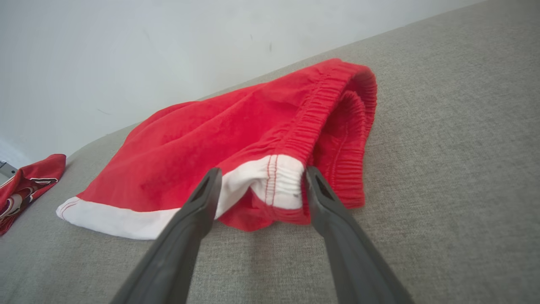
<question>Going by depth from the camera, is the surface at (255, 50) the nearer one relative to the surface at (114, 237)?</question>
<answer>nope</answer>
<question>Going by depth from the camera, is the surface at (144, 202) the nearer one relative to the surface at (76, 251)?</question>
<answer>yep</answer>
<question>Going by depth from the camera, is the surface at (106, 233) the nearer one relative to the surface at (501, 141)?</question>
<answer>nope</answer>
